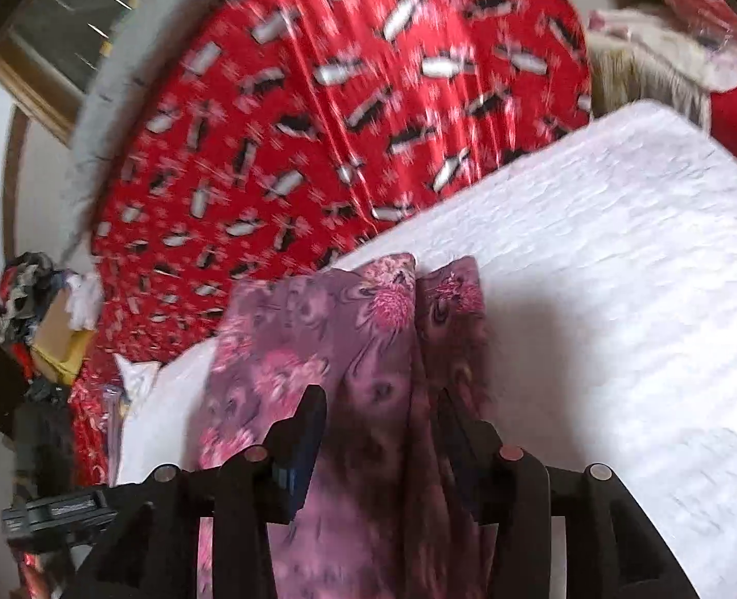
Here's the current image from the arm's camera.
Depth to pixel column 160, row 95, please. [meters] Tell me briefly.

Pixel column 160, row 95 is at a depth of 0.23m.

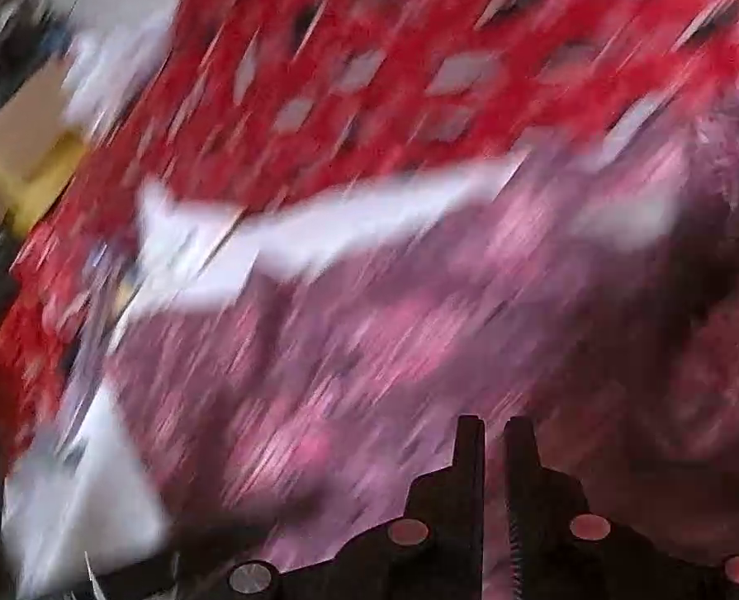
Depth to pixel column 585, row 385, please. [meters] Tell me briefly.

Pixel column 585, row 385 is at a depth of 0.16m.

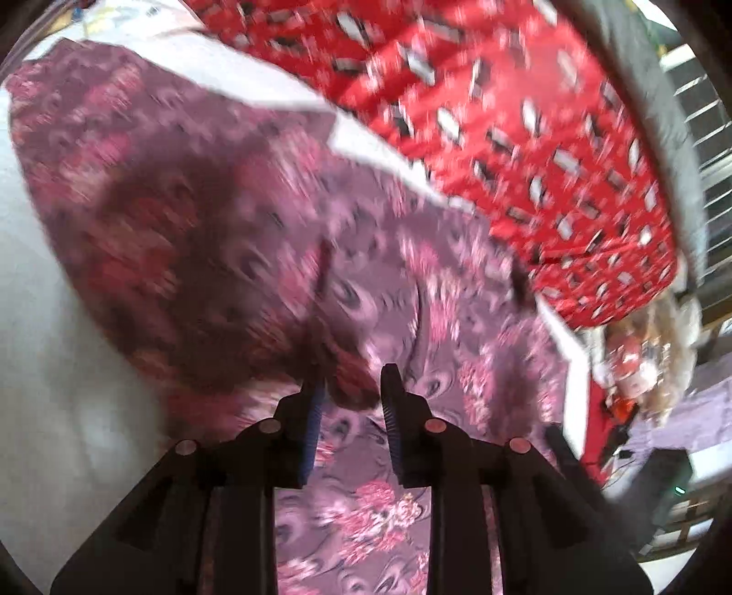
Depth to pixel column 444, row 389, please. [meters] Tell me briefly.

Pixel column 444, row 389 is at a depth of 0.18m.

